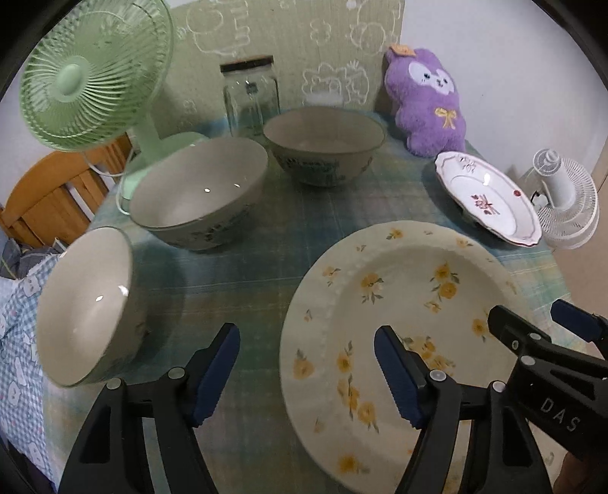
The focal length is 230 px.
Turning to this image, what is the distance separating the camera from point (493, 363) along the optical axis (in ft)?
0.416

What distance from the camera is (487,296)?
0.151m

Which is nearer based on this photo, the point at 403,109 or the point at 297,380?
the point at 297,380

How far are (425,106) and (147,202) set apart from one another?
0.374m

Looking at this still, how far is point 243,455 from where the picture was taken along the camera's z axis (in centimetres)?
11.4

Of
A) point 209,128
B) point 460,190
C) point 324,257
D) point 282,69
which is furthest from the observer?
point 209,128

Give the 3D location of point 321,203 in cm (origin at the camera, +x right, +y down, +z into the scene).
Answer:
(1.6, -6.3, 23.8)

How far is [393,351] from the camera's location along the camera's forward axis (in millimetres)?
86

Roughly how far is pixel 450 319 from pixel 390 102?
41.6 centimetres

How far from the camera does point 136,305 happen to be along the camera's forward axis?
11.6 cm

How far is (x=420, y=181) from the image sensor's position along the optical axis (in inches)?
10.38

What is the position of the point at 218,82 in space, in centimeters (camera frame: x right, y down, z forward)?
(-15.7, -32.7, 30.2)

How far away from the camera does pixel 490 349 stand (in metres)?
0.134

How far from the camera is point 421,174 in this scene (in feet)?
0.898

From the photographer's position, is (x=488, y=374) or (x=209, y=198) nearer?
(x=488, y=374)

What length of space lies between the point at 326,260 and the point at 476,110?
545 mm

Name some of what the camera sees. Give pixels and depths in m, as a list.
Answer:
- plaid-covered bench [236,274]: 0.193 m

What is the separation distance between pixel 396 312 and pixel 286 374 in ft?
0.301
